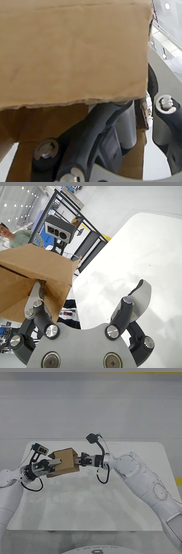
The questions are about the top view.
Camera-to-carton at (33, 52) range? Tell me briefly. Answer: Roughly 7.1 cm from the viewpoint.
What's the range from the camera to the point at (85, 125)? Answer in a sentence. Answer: It's 8.9 cm away.
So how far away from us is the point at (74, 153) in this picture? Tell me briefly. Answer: About 7.8 cm from the camera.
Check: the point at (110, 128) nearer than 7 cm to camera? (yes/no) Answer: No
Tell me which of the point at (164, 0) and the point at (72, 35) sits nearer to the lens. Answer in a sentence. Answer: The point at (72, 35) is nearer the lens.
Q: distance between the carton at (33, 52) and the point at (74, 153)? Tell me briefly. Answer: Roughly 3.8 cm.
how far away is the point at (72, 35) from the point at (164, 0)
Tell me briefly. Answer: 765.8 cm
